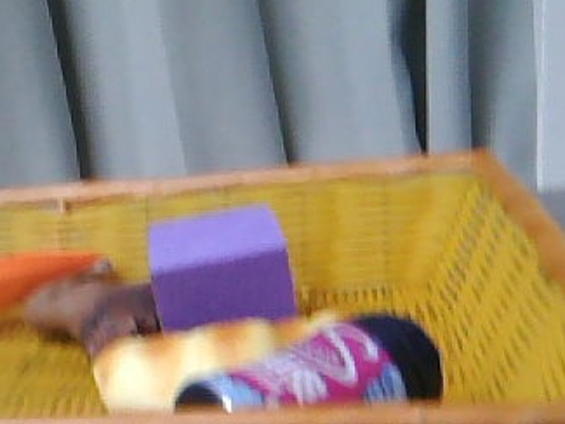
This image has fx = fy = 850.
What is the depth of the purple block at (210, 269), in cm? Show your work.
Actual size ≈ 5.6 cm
Edges: (152, 277), (287, 259)
Size in pixels = √((287 − 152)² + (277 − 259)²) = 136 px
Distance from the camera = focal length × actual size ÷ size in pixels = 850 × 5.6 ÷ 136 = 35.0 cm
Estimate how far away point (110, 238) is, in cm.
46.8
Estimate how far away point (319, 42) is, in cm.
62.8
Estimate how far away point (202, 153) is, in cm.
64.2
